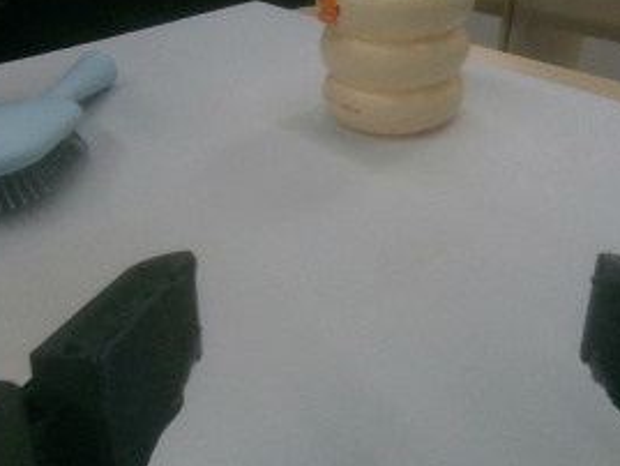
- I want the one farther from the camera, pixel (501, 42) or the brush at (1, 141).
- Pixel (501, 42) is further away.
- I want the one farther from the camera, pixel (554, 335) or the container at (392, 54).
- The container at (392, 54) is further away.
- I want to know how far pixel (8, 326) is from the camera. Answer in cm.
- 23.4 cm or so.
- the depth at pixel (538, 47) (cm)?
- It's about 182.7 cm away.
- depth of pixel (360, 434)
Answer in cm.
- Roughly 17.9 cm.
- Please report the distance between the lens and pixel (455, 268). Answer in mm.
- It's about 244 mm away.
